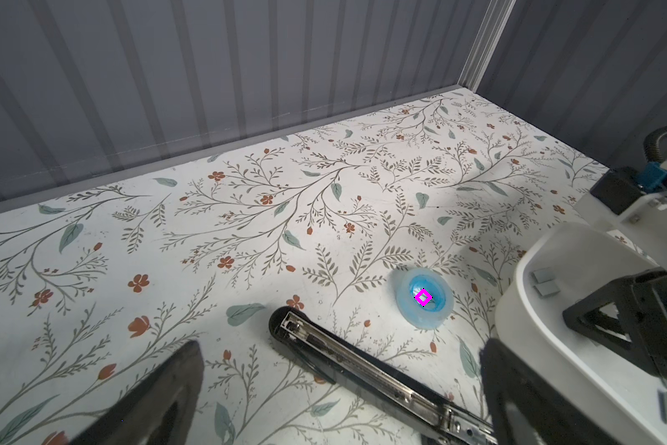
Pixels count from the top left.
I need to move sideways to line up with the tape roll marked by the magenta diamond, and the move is 83 mm right.
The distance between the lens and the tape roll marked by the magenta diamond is 276 mm.
